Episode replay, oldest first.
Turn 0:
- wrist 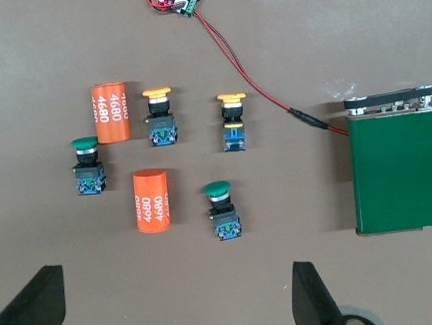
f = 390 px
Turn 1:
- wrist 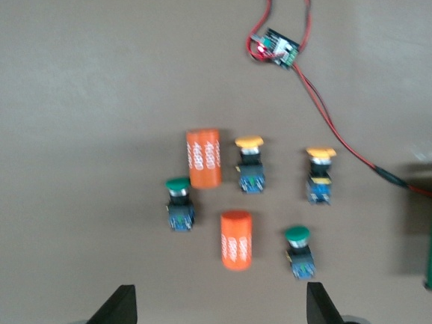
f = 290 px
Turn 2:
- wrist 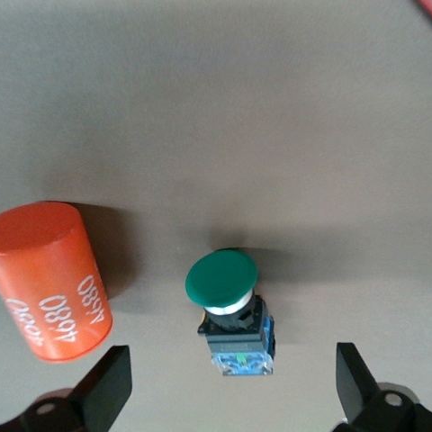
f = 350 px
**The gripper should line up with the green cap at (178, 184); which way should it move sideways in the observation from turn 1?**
left

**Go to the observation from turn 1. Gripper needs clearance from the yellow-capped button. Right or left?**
left

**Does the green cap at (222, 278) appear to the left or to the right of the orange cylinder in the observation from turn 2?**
right

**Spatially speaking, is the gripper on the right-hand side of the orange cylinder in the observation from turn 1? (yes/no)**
yes

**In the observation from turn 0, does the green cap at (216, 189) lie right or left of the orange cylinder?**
right

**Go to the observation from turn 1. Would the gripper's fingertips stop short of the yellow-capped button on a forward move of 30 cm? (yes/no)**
no

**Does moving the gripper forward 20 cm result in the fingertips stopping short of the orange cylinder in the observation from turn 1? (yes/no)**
yes

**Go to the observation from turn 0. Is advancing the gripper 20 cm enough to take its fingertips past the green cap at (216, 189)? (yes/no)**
no

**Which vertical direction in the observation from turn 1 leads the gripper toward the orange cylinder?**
up

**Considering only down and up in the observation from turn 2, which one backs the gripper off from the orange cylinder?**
down

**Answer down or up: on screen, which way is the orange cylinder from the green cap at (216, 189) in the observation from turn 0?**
up

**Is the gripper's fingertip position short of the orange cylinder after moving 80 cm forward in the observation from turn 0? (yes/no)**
no

